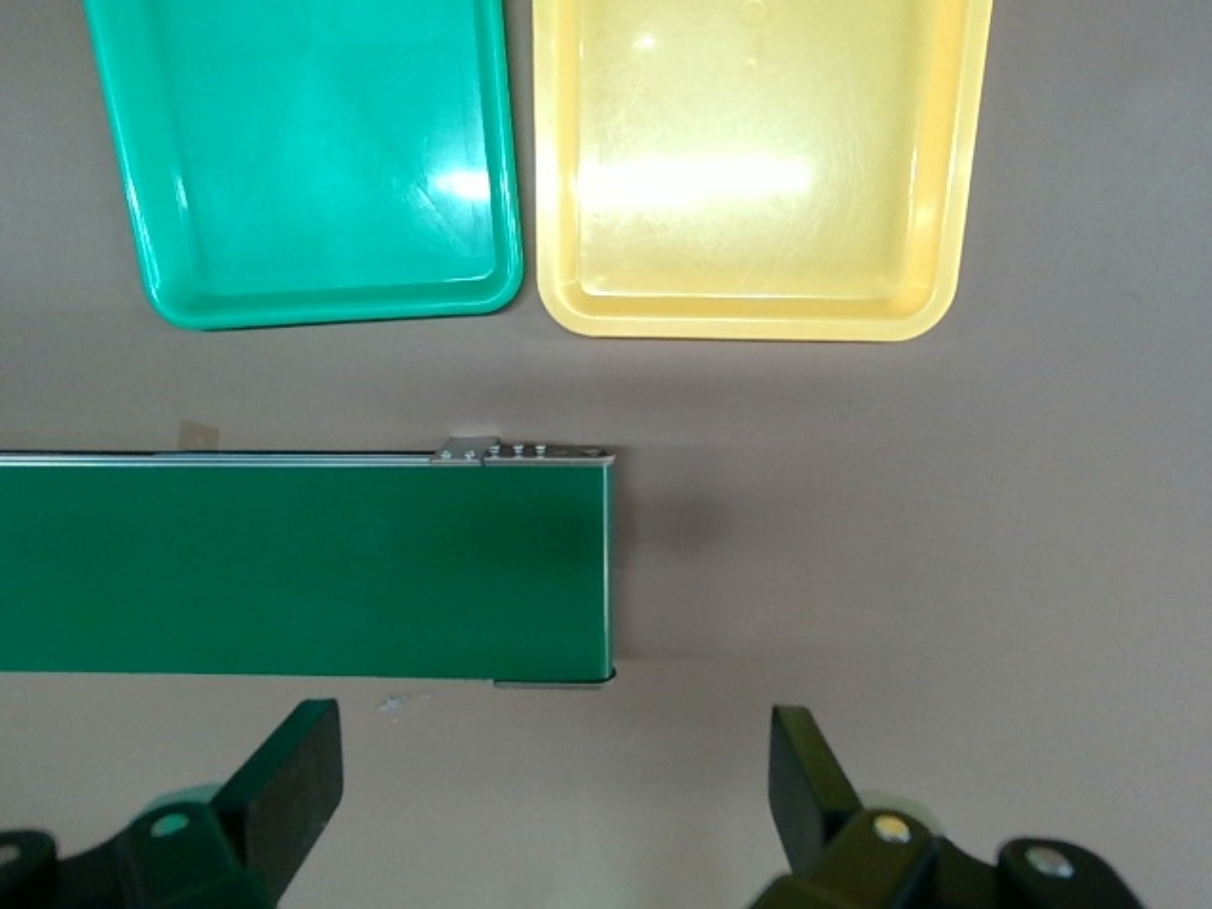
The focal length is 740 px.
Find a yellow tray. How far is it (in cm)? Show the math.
Location: (754, 161)
Edges: (538, 170), (968, 170)
Size in the image = 968 - 538 = 430 px
Real size ≈ 26.3 cm
Distance = focal length * real size / size in the image = 740 * 26.3 / 430 = 45.3 cm
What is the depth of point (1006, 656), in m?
0.551
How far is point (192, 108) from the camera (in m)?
0.474
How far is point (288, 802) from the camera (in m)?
0.126
